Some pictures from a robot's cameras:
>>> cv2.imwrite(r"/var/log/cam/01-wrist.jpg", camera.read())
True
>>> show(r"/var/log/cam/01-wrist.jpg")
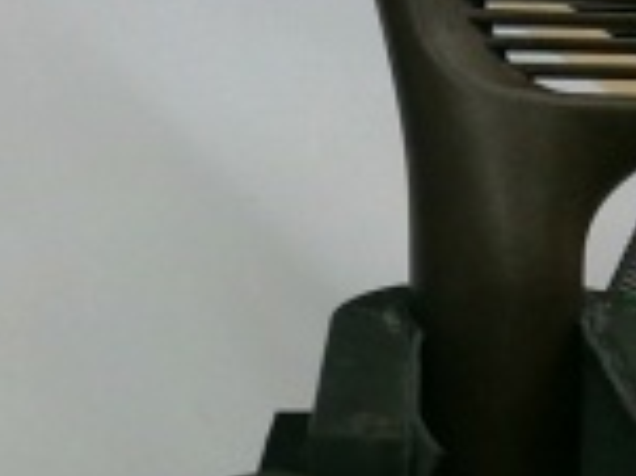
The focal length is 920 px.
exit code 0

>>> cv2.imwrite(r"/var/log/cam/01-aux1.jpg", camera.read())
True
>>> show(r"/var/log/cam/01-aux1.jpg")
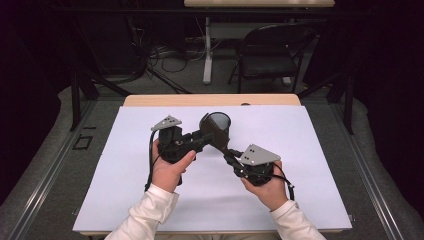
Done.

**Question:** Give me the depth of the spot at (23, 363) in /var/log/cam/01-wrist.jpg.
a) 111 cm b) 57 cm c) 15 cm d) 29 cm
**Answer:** d

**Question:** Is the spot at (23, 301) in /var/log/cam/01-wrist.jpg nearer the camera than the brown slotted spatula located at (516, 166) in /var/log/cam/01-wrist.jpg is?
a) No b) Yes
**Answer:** a

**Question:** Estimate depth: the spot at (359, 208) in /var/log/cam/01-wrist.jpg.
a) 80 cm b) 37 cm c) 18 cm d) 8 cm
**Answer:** b

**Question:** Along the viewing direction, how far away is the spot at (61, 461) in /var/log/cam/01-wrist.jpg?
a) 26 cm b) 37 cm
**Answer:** a

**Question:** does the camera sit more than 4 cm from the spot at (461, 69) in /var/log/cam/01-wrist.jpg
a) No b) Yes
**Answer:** b

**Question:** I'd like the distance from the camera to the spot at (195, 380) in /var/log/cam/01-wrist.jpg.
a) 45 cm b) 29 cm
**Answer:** b

